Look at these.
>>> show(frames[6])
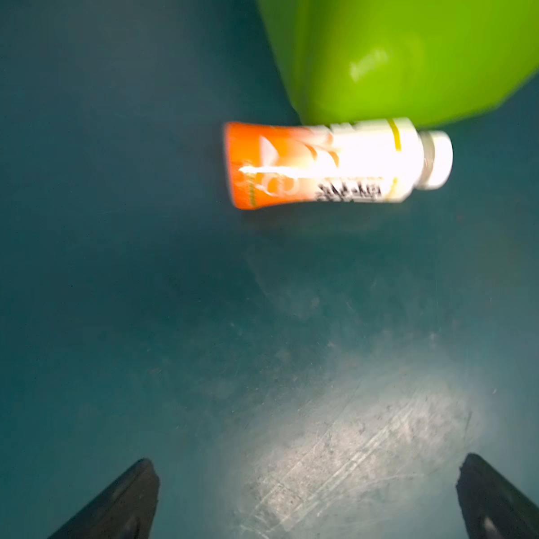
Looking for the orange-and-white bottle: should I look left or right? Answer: Right.
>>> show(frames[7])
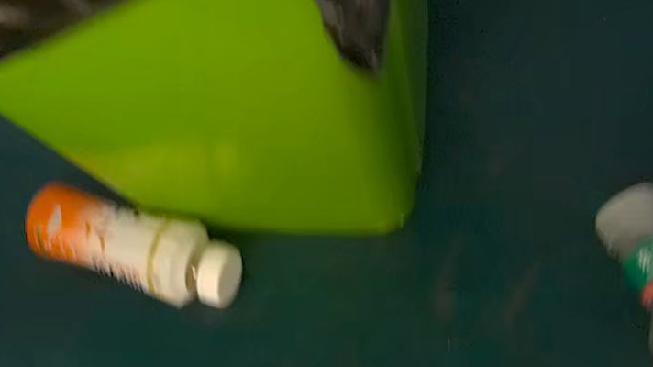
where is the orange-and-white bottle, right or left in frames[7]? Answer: Left.
